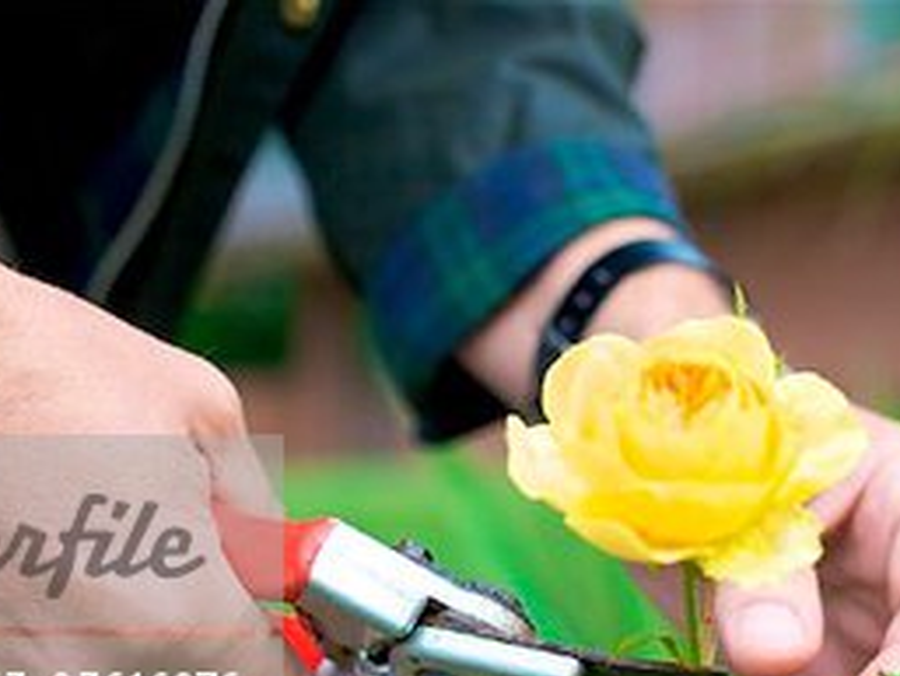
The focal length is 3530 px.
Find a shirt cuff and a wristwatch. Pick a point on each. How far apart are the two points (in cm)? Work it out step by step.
Shirt cuff: pixel (492, 260), depth ≈ 112.7 cm
Wristwatch: pixel (604, 285), depth ≈ 107.7 cm
Offset in the image plane ≈ 3.5 cm
Depth offset = 112.7 - 107.7 = 5.0 cm
Total distance = √(offset in the image plane² + depth offset²) = √(3.5² + 5.0²) = 6.1 cm
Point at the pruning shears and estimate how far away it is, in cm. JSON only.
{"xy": [453, 646], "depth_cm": 82.1}
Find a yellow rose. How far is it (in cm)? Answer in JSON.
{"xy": [688, 450], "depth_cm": 73.4}
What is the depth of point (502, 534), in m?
1.52
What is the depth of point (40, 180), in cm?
128.0
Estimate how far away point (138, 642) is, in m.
0.81
